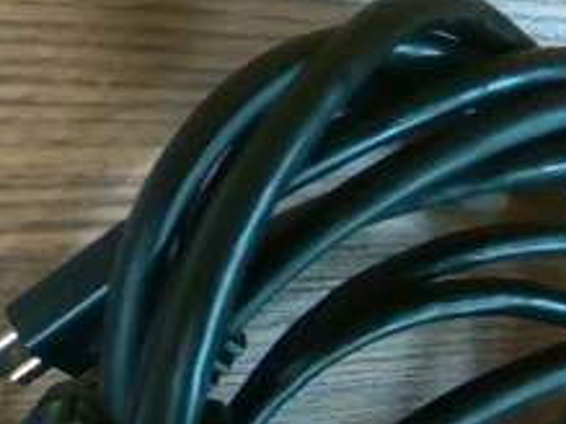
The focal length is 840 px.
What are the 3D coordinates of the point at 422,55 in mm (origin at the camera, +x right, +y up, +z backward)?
(17, 20, -108)

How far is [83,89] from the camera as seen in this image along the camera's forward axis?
0.369ft

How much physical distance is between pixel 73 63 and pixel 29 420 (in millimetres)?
52

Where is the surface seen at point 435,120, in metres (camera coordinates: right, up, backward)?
(0.018, 0.012, -0.108)

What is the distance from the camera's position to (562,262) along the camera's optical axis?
162 millimetres

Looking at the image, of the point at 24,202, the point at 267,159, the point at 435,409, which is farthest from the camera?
the point at 435,409

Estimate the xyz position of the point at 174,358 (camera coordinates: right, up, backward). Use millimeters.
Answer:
(-11, -15, -85)

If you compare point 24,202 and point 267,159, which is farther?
point 24,202

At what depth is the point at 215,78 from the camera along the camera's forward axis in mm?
121

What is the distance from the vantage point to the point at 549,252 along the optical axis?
0.14 meters

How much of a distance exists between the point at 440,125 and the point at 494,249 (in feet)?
0.12

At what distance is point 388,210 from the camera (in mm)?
107

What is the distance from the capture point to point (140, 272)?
0.09 metres

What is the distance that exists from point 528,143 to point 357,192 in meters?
0.03

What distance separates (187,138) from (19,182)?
2.9 cm

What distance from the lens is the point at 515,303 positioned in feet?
0.47

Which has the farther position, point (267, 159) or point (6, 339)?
point (6, 339)

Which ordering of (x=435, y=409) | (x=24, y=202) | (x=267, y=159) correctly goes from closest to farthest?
(x=267, y=159)
(x=24, y=202)
(x=435, y=409)

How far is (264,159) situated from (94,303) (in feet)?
0.10

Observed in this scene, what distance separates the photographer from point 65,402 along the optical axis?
90mm

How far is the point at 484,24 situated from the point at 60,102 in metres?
0.06

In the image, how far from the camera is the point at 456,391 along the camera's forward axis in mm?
140

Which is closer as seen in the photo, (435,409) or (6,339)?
(6,339)
